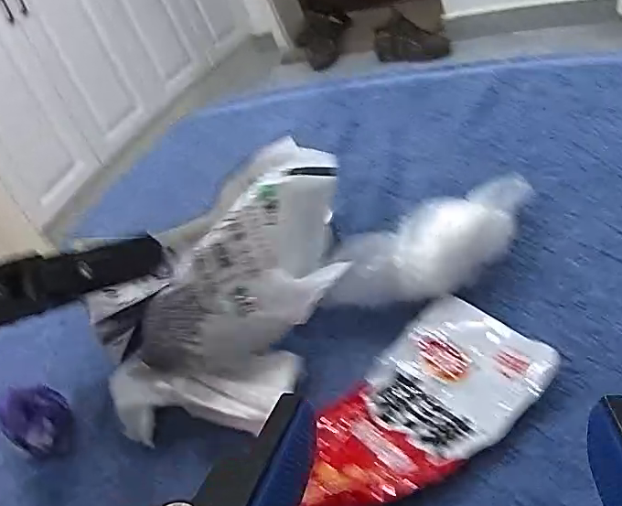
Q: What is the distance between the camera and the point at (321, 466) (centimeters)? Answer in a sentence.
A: The point at (321, 466) sits 18.0 centimeters from the camera.
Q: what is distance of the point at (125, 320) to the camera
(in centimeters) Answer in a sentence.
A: The point at (125, 320) lies at roughly 22.7 centimeters from the camera.
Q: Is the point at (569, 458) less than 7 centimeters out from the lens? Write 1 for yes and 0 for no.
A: 0
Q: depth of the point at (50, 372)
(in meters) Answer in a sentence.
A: The distance from the camera to the point at (50, 372) is 0.329 meters.
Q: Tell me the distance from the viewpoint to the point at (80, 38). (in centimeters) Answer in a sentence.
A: The z-distance from the camera to the point at (80, 38) is 190.7 centimeters.
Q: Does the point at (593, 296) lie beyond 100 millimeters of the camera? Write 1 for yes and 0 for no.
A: 1
